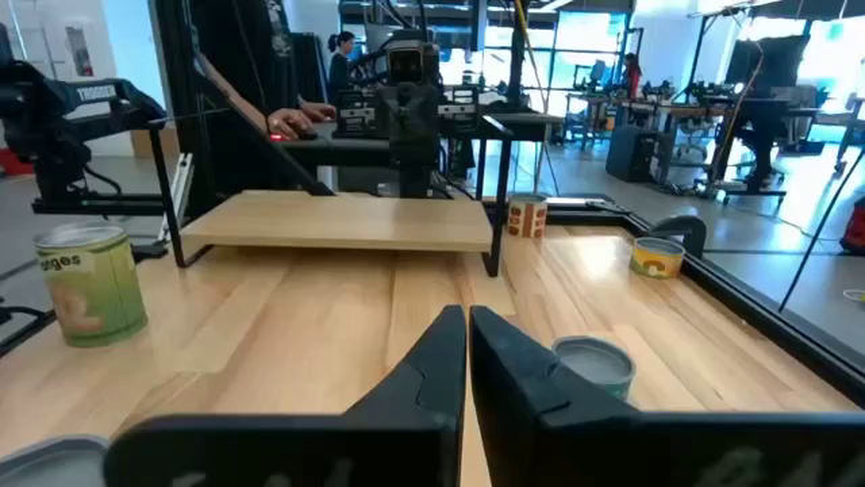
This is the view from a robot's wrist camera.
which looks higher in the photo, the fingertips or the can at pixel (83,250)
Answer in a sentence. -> The can at pixel (83,250) is higher in the photo.
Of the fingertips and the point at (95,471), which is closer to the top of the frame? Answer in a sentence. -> The fingertips are closer to the top edge than the point at (95,471).
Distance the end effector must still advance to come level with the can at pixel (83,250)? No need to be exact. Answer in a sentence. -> The gripper's remaining advance to be level with the can at pixel (83,250) is 247 mm.
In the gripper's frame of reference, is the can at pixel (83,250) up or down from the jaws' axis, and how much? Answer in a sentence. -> The gripper's vertical error to the can at pixel (83,250), expressed in its own frame, is 76 mm down.
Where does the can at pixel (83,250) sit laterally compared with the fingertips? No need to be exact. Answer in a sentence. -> Relative to the jaws, the side-to-side position of the can at pixel (83,250) is 301 mm left.
